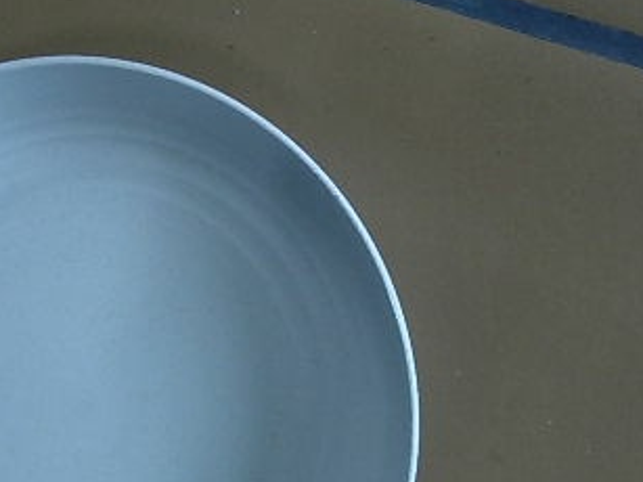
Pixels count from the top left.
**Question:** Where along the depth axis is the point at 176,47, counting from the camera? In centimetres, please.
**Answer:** 33cm.

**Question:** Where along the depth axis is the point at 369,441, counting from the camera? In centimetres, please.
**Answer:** 30cm.

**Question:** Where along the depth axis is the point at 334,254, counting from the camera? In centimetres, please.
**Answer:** 30cm.

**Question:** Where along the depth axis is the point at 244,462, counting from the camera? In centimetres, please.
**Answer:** 32cm.

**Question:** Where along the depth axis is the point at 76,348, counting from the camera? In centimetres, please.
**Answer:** 33cm.

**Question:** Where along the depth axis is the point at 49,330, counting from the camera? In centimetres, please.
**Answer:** 33cm.

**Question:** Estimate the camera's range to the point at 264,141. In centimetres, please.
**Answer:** 30cm.

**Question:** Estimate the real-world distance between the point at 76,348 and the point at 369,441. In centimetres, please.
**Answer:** 10cm.

